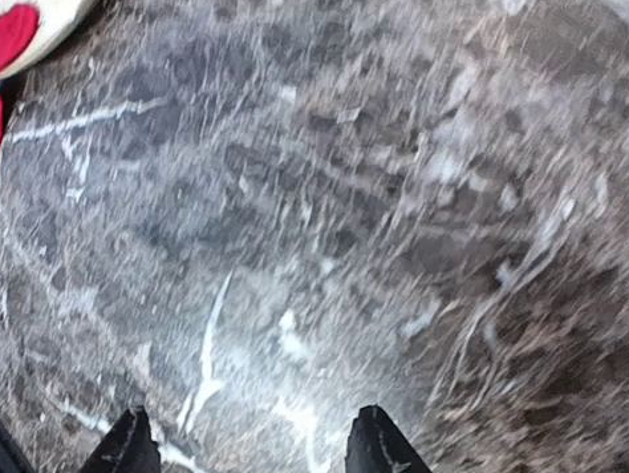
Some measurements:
Input: Relative to the sock at x=11, y=32, is the camera's pointing error a leftward one?
Output: no
Input: Of the gripper's right or left sides in the wrist camera view, which one lacks the sock at x=11, y=32?
Output: right
